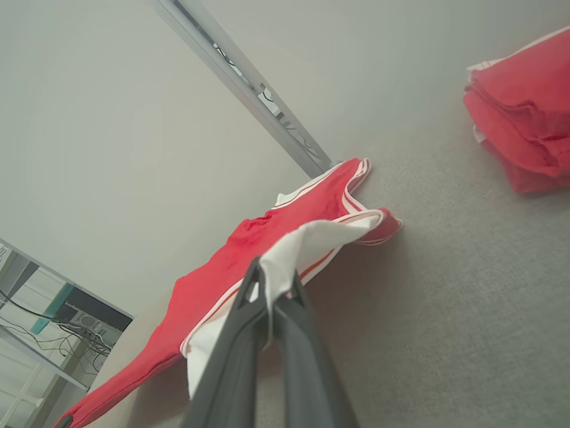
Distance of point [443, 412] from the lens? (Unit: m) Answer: 0.158 meters
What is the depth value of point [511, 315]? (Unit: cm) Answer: 16.4 centimeters
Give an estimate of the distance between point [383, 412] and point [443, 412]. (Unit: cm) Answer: 3.5 centimeters
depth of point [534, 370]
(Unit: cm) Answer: 14.4 centimeters
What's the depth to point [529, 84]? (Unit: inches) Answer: 7.9 inches
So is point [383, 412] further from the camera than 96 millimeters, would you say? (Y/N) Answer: Y
